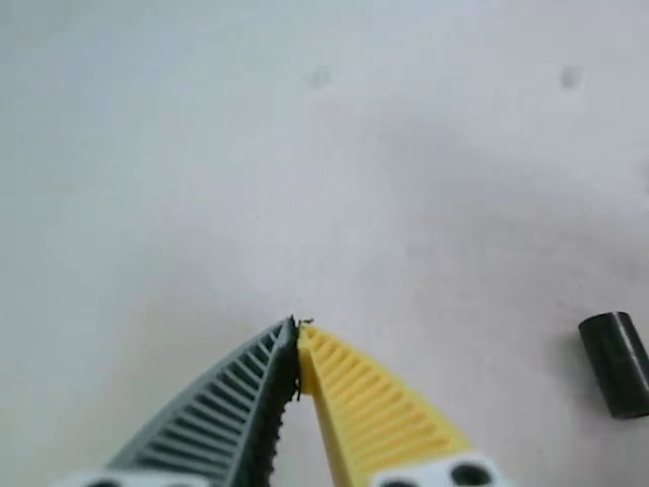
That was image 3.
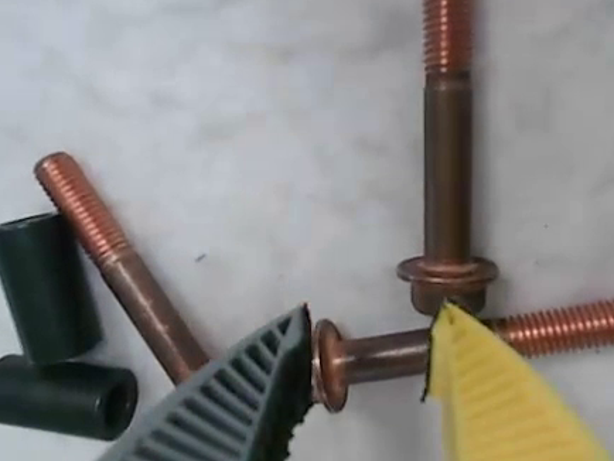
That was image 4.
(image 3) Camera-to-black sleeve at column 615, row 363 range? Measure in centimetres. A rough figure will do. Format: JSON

{"result_cm": 17}

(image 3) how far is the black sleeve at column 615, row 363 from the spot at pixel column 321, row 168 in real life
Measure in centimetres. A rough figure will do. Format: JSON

{"result_cm": 16}

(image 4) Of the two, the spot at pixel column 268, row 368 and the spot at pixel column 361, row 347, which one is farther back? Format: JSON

{"result": "spot at pixel column 361, row 347"}

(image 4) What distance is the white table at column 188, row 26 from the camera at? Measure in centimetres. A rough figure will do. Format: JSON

{"result_cm": 14}

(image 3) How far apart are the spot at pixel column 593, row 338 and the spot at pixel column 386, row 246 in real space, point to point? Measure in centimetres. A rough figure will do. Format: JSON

{"result_cm": 9}

